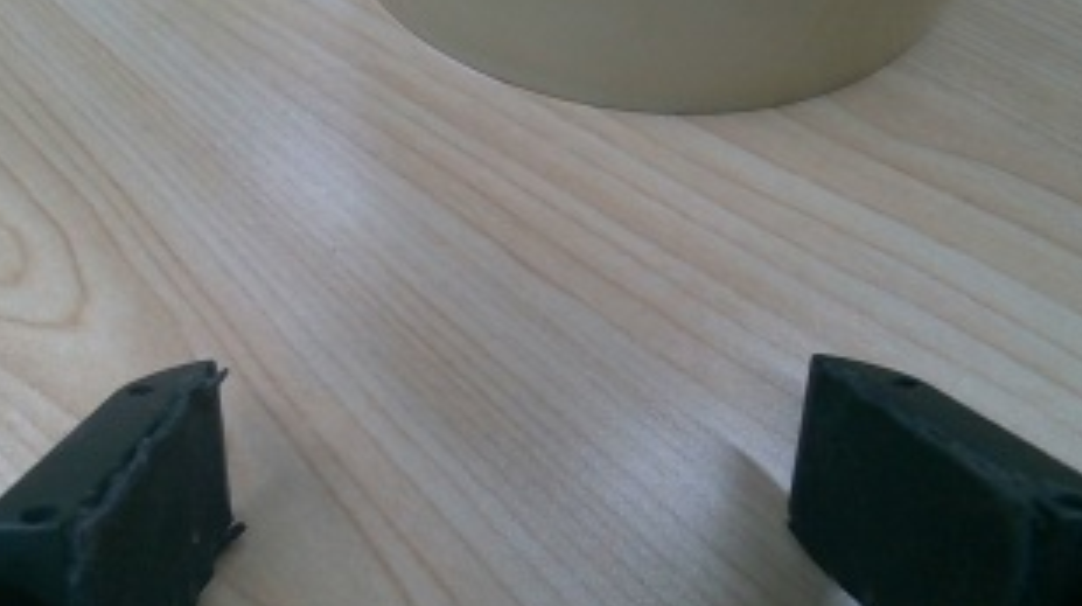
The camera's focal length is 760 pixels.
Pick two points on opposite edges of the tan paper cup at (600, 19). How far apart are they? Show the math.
Actual size ~ 9.9 cm
Opposite edges: (400, 19), (933, 19)
Size in pixels = 933 - 400 = 533 px
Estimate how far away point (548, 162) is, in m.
0.133
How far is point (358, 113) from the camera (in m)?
0.139
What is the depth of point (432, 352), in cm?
11.5
